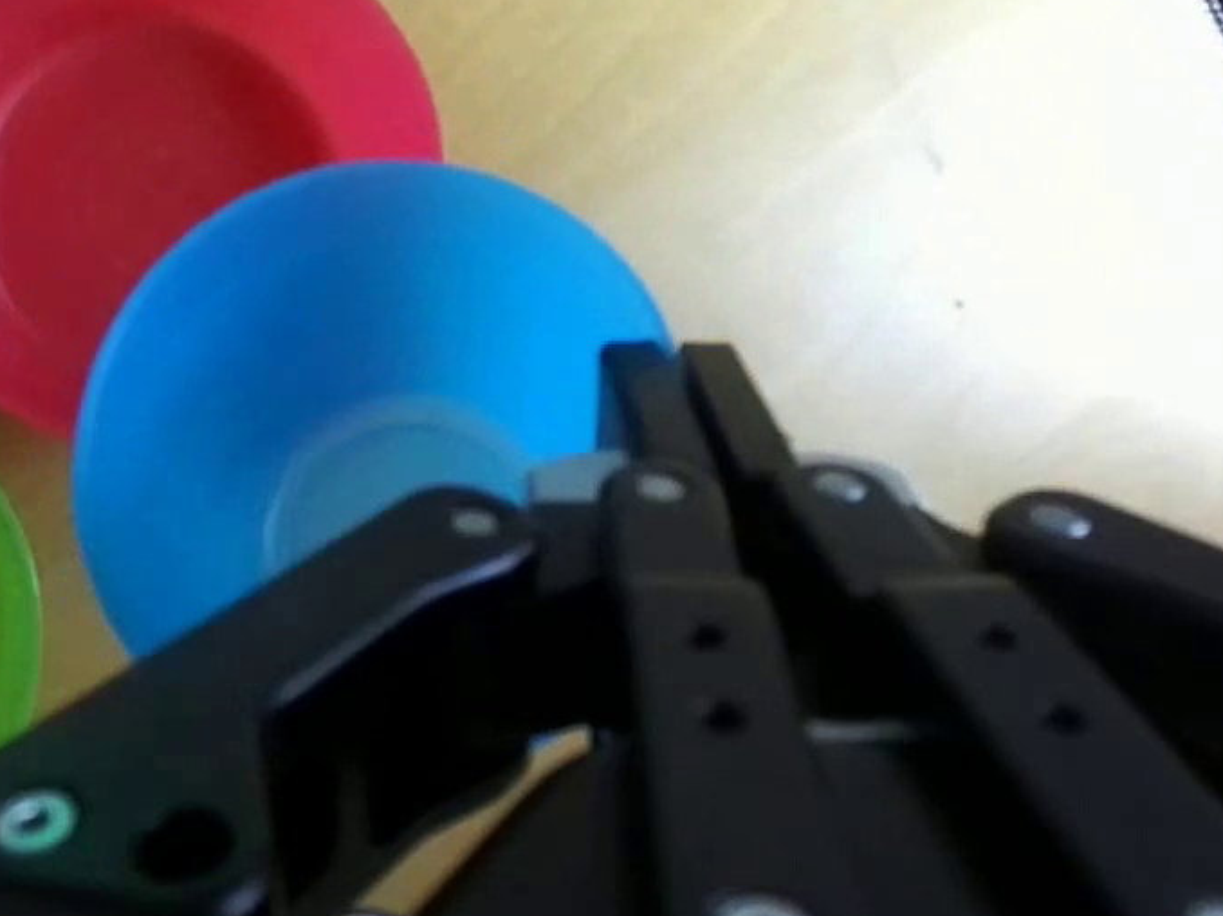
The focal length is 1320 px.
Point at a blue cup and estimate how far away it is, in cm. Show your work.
Location: (345, 363)
Edge pixels: (72, 474), (615, 252)
Size in the image = √((615 - 72)² + (474 - 252)²) = 587 px
Actual size ≈ 7.9 cm
Distance = focal length × actual size / size in the image = 1320 × 7.9 / 587 = 17.8 cm
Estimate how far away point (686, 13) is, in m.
0.355
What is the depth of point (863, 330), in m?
0.359
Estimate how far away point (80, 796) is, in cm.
8.7
